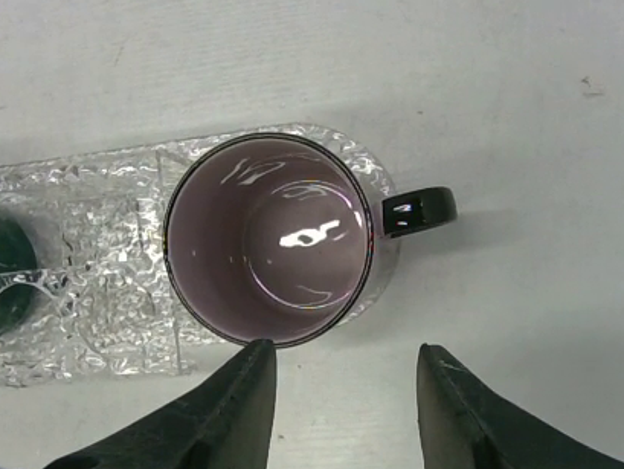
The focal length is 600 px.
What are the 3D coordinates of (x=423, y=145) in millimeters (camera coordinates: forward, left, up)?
(324, -60, 47)

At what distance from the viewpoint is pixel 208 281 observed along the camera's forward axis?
274mm

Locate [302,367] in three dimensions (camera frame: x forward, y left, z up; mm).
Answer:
(329, 5, -74)

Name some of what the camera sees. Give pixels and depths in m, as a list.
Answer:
- tray [86,266]: 0.355 m
- pink mug [270,283]: 0.320 m

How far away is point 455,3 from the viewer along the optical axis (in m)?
0.326

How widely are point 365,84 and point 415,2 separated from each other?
0.169ft

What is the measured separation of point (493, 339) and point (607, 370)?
61mm

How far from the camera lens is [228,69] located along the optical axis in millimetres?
349

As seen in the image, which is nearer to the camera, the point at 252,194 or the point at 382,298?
the point at 252,194

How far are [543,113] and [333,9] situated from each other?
0.418 ft

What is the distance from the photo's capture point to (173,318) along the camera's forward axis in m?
0.344

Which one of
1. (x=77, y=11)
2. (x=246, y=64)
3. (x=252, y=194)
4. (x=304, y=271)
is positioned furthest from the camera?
(x=77, y=11)

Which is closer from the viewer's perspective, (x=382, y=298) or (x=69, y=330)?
(x=382, y=298)

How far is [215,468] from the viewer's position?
0.277ft

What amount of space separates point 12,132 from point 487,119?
276mm

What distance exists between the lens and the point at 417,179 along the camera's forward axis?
32.3 centimetres

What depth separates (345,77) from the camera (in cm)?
33.5

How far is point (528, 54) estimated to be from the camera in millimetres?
316
